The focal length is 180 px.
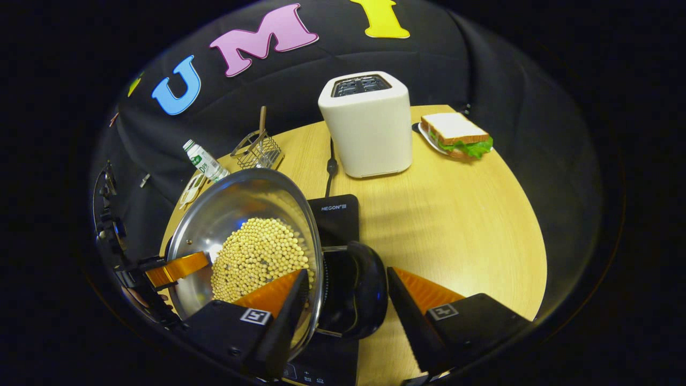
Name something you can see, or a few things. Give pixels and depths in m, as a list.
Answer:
- white toaster (367, 126): 0.210 m
- pot (236, 209): 0.237 m
- plate (433, 142): 0.293 m
- cooktop (335, 214): 0.224 m

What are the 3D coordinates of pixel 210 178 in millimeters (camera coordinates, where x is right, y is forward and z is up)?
(-423, 421, 68)

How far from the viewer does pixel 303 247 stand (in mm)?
193

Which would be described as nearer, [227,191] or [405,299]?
[405,299]

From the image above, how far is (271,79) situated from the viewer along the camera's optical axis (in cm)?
45.3

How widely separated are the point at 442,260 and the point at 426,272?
28mm

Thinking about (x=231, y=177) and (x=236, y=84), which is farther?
(x=236, y=84)

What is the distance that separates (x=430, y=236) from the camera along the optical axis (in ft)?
0.689

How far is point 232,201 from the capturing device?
0.754 ft

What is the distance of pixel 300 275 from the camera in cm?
12.7

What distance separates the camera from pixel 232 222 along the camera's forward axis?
240 mm

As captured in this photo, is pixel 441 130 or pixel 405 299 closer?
pixel 405 299

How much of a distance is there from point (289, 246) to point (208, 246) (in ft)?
0.557

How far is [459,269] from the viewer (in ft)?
0.550

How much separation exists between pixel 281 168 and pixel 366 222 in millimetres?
275

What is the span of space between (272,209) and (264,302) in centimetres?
15.9

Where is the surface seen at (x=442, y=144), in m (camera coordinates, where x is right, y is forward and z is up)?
(0.179, 0.261, 0.109)

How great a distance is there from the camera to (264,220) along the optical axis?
9.32 inches
